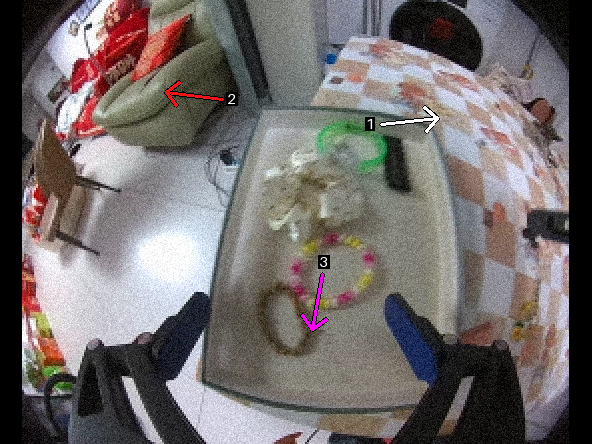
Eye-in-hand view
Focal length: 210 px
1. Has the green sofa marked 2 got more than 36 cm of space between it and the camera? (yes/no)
Yes
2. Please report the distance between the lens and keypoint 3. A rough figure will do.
17 cm
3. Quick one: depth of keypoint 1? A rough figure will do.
24 cm
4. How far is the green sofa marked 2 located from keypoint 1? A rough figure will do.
81 cm
